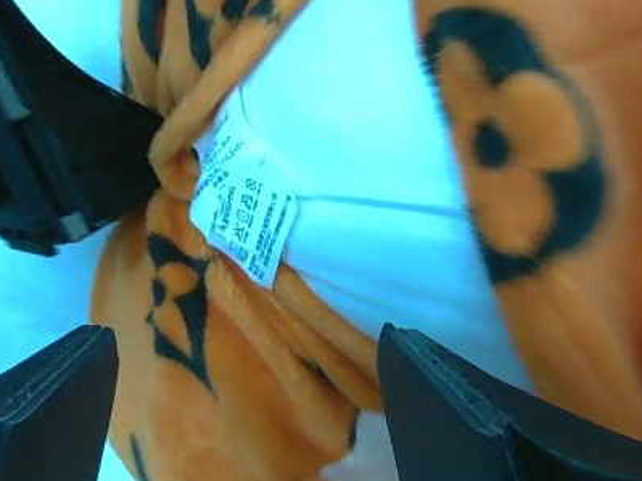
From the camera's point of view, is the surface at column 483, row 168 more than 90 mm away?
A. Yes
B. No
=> A. Yes
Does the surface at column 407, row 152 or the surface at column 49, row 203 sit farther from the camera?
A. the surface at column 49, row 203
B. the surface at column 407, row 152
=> A. the surface at column 49, row 203
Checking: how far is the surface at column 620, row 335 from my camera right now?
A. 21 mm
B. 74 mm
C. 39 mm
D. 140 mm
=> D. 140 mm
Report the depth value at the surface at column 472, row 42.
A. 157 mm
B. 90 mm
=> A. 157 mm
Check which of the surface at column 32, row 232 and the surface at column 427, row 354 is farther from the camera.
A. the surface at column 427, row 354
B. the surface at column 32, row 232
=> B. the surface at column 32, row 232
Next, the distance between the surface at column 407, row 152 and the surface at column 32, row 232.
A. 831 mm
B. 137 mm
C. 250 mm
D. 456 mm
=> B. 137 mm
